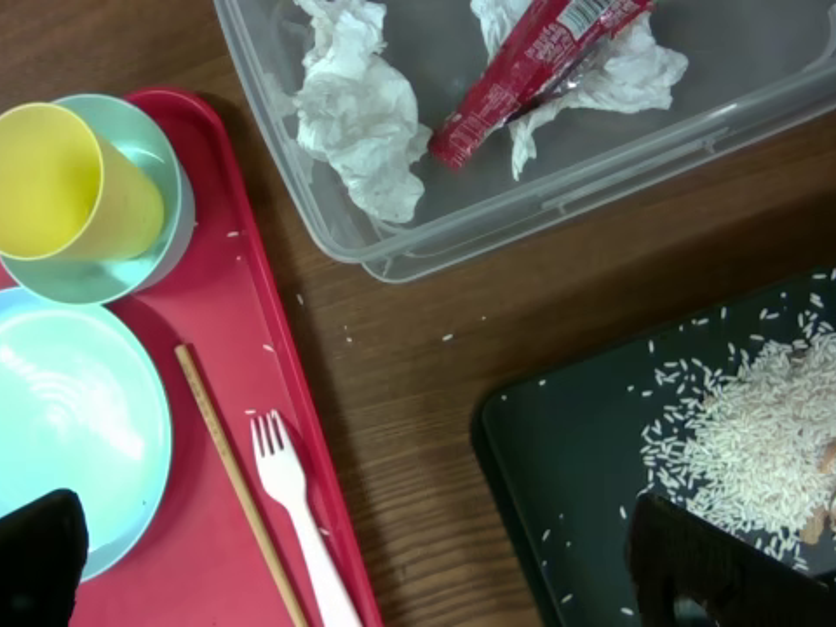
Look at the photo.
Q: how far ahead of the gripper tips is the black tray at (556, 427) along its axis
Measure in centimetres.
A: Approx. 18.7cm.
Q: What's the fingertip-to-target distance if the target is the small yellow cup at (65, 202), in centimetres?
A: Approx. 28.8cm.
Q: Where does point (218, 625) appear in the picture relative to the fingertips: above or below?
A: Below.
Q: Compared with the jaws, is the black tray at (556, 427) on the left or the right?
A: Right.
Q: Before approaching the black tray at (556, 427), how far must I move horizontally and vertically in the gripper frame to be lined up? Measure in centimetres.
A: 11.0cm to the right, 11.7cm down.
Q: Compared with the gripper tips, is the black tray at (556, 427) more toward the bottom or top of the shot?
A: Top.
